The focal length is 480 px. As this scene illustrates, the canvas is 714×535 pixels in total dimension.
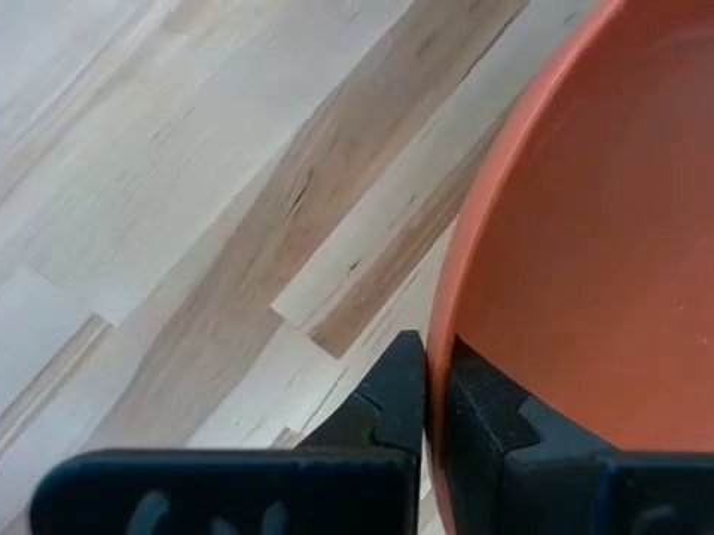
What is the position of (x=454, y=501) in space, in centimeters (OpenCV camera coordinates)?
(1.7, 4.1, 8.2)

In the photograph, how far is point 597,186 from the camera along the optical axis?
11.5 cm

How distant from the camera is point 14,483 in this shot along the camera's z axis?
208 millimetres

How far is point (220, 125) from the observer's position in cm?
21.9

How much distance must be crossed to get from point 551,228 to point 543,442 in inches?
2.63

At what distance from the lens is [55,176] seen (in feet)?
0.669

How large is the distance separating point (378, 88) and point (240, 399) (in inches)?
6.43

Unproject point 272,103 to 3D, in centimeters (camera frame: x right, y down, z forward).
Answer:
(-3.8, -7.5, 22.4)

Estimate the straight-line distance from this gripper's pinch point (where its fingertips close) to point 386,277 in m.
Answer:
0.136

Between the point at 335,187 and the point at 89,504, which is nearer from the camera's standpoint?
the point at 89,504

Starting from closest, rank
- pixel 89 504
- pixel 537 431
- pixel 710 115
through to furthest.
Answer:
1. pixel 89 504
2. pixel 537 431
3. pixel 710 115

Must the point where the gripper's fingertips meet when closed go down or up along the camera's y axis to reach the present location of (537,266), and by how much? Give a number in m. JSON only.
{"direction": "up", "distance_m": 0.020}

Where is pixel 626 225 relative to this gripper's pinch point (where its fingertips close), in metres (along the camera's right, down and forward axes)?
(0.055, -0.031, 0.015)

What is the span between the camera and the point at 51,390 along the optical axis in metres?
0.209

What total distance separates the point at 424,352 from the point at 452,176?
0.174 m

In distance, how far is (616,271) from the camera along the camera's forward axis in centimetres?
12.7

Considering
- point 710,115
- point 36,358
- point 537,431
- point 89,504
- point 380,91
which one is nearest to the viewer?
point 89,504

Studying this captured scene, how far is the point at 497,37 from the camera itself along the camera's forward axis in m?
0.250

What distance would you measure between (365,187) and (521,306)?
136 mm

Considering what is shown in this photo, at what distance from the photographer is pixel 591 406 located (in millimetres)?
135

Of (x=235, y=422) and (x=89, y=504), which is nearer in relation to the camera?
(x=89, y=504)

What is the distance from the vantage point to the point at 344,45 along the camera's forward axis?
230 mm

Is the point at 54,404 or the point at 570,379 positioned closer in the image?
the point at 570,379

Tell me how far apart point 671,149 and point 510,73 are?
0.498 feet

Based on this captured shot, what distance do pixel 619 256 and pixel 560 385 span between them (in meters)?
0.039

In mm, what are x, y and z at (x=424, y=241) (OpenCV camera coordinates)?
(35, -13, 248)

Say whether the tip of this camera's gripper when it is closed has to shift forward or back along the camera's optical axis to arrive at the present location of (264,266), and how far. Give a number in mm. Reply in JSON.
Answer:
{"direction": "forward", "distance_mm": 120}
